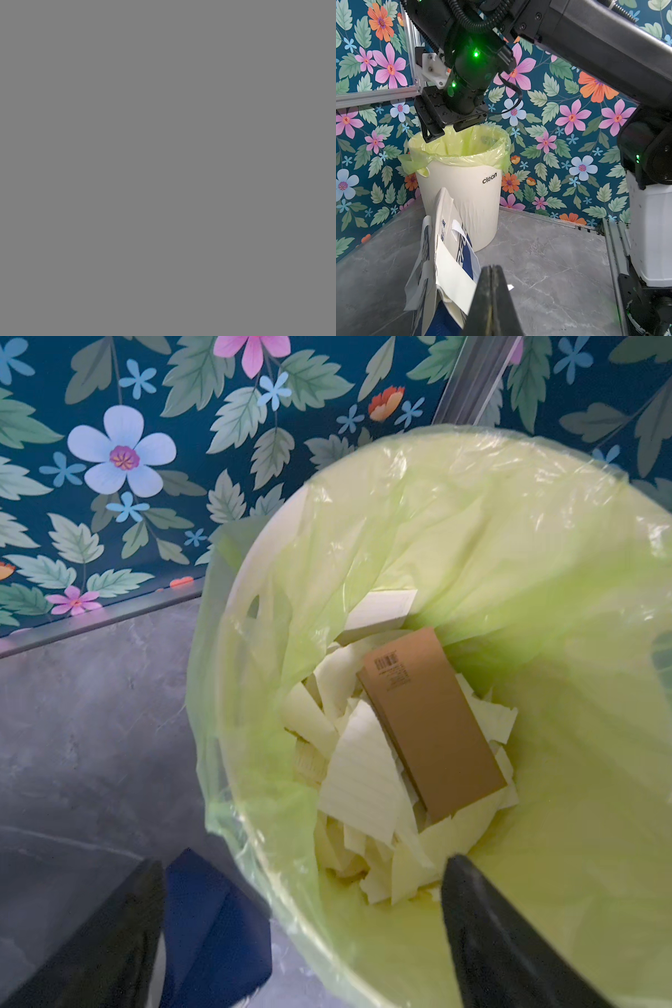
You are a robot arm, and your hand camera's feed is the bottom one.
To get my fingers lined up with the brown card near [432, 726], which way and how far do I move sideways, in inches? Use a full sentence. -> Centering the tool tip on the brown card near [432, 726] calls for a sideways translation of 4.3 inches right.
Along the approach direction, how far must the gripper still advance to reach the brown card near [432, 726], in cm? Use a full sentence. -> The axial distance from the jaws to the brown card near [432, 726] is 19.4 centimetres.
